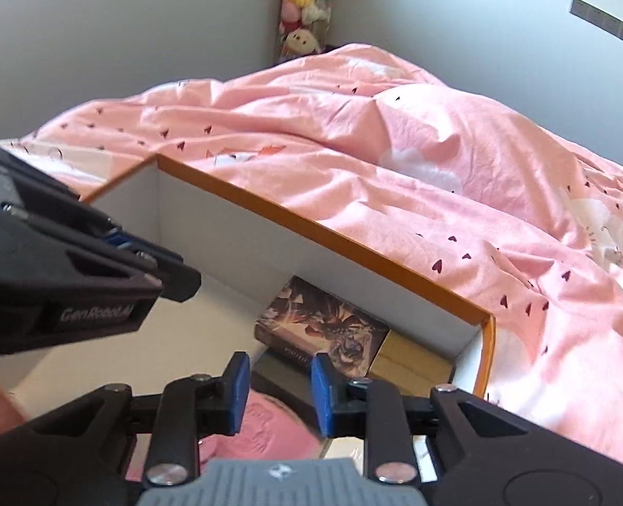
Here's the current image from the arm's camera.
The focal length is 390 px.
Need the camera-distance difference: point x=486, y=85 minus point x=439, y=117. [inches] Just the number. 41.5
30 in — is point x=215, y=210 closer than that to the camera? Yep.
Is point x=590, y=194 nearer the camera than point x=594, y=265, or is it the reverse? point x=594, y=265
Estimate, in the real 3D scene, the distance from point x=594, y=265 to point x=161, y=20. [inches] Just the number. 63.6
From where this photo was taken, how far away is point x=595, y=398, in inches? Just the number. 9.1
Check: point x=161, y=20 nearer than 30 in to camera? Nope.
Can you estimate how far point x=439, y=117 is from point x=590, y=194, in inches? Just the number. 12.0
